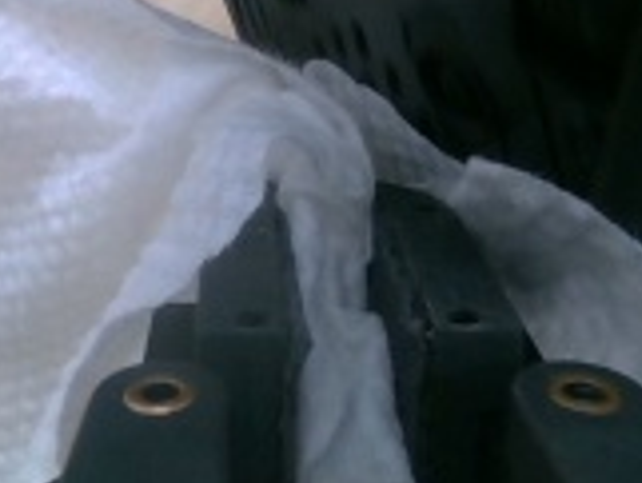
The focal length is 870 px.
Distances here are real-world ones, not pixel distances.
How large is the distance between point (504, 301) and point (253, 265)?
0.99 inches

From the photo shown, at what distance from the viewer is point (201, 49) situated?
0.416 ft

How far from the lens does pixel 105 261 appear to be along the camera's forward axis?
0.365ft

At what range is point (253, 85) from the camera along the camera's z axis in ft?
0.39

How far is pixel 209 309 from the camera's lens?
0.08 meters

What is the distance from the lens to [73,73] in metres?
0.12

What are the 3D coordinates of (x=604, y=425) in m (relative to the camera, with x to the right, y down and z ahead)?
(0.021, 0.014, 0.069)

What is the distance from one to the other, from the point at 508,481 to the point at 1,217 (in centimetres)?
7.7

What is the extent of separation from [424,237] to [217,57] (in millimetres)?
49

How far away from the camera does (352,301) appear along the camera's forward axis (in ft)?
0.32

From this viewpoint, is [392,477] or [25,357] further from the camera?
[25,357]

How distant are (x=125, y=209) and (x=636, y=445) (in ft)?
0.22

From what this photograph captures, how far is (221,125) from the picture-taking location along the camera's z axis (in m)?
0.11

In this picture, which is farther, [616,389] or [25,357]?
[25,357]

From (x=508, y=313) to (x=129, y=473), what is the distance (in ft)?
0.12

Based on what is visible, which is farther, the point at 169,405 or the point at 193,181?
the point at 193,181

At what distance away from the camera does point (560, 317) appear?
0.10 m

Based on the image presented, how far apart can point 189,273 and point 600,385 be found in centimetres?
4.5

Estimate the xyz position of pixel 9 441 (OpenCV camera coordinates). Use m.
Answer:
(-0.045, 0.029, 0.124)

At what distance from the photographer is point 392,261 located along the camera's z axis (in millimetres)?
90

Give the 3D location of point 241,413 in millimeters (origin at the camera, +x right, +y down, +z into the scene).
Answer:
(-7, 15, 79)
